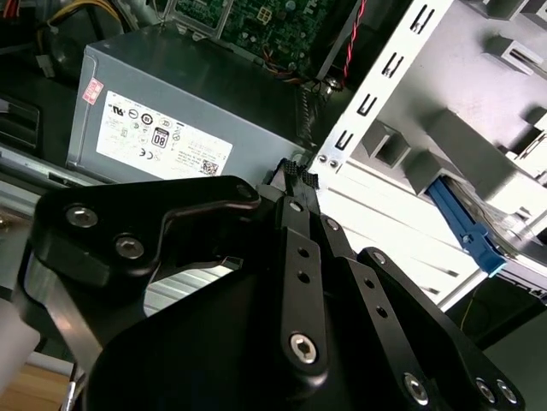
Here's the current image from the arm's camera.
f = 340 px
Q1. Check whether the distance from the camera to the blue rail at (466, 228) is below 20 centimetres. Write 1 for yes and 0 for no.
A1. 0

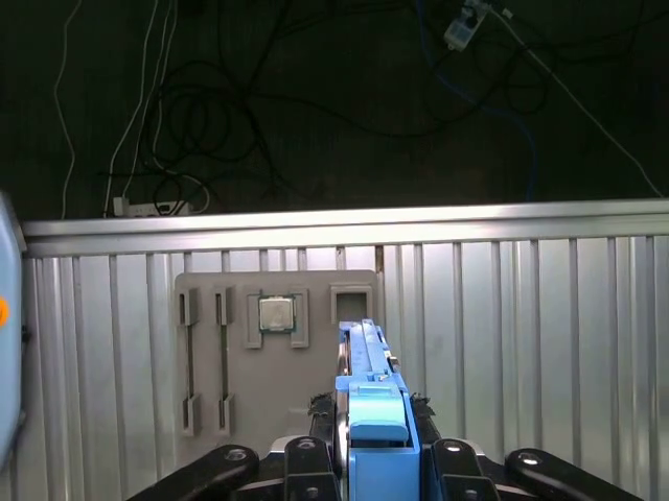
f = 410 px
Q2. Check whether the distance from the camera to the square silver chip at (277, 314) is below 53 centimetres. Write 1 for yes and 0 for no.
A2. 1

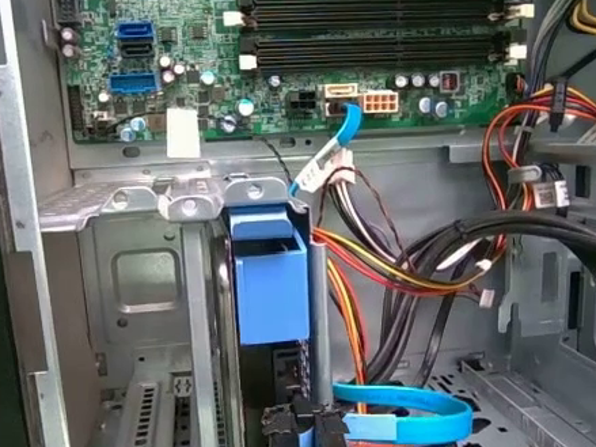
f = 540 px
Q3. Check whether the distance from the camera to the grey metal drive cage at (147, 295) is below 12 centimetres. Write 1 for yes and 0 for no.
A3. 0

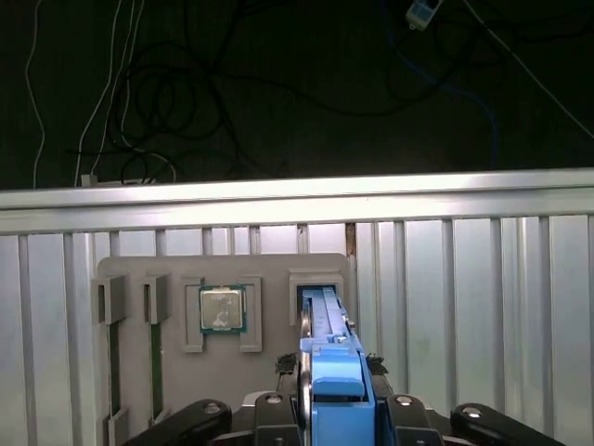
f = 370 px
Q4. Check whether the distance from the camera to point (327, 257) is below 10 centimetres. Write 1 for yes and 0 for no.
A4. 0

